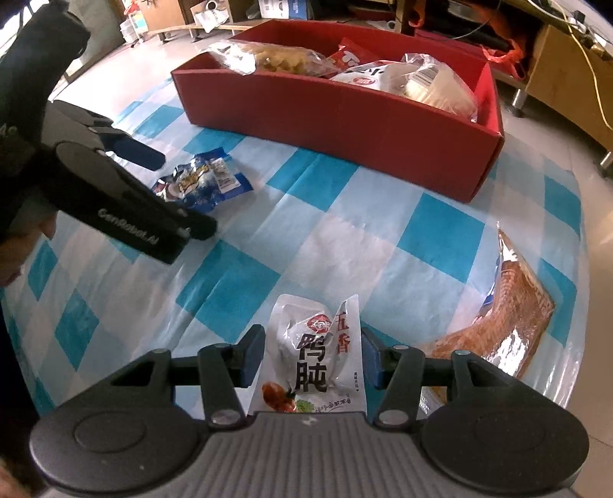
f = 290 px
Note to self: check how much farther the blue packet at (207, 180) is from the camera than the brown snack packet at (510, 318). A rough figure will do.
3 inches
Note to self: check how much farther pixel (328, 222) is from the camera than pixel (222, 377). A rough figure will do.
5 inches
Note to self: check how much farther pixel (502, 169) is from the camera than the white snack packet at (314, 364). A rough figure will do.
3 inches
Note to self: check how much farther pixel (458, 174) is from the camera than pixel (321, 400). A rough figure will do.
2 inches
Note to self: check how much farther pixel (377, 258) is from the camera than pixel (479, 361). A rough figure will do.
4 inches
